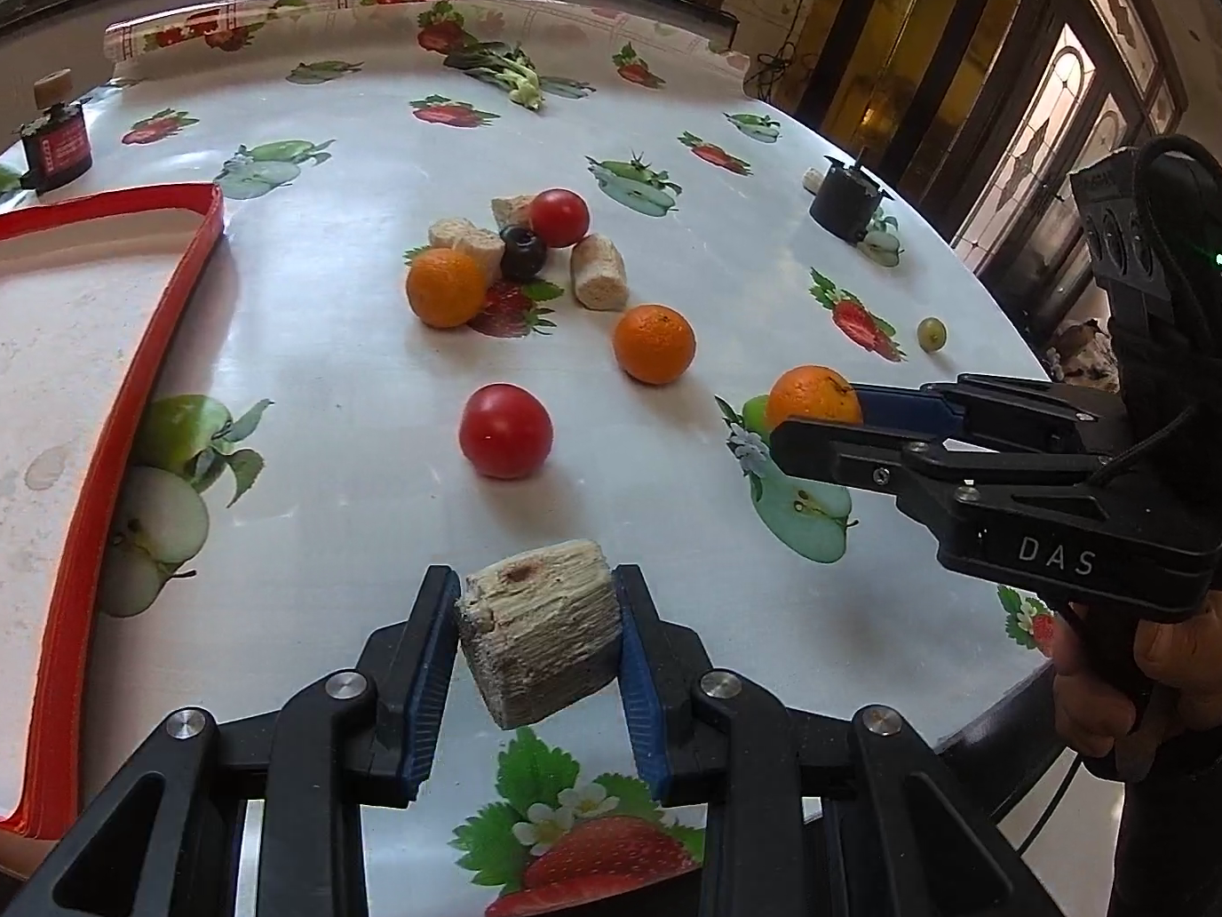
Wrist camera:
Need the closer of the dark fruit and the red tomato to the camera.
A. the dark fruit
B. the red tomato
B
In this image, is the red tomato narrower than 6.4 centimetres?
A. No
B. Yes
B
